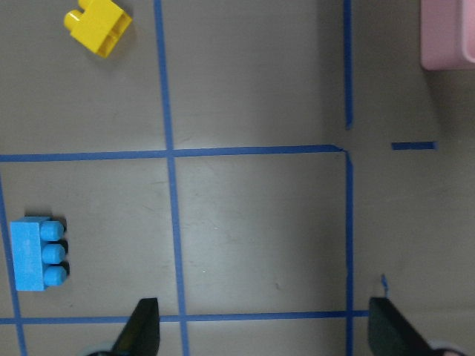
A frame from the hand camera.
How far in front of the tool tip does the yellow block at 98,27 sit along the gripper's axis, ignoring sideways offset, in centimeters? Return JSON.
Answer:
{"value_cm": 27.6}
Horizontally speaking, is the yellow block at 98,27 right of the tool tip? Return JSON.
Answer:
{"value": false}
